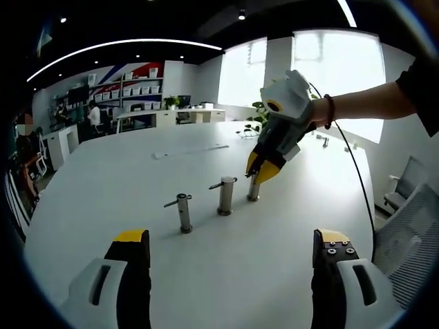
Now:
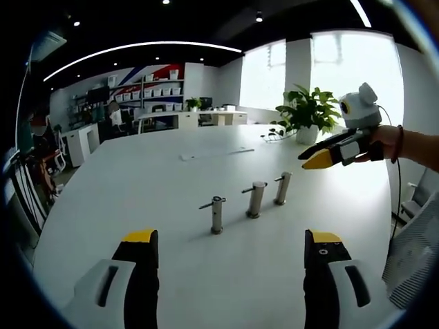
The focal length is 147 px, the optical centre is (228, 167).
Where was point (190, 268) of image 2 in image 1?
[160, 269]
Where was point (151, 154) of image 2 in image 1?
[126, 153]
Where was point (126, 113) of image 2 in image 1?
[104, 112]
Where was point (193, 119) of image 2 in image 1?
[171, 117]
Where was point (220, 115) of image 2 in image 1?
[198, 113]
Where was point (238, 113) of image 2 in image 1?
[216, 111]
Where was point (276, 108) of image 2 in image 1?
[253, 105]
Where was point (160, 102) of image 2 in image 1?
[139, 101]
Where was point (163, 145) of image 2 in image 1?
[138, 144]
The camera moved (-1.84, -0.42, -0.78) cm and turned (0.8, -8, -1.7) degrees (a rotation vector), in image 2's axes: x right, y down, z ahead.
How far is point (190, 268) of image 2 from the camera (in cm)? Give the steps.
Match in image 1: (160, 269)
Lens distortion: too large to triangulate
Depth ≈ 14.8 cm
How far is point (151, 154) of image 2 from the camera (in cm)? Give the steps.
Match in image 1: (126, 153)
Lens distortion: too large to triangulate
Depth ≈ 50.2 cm
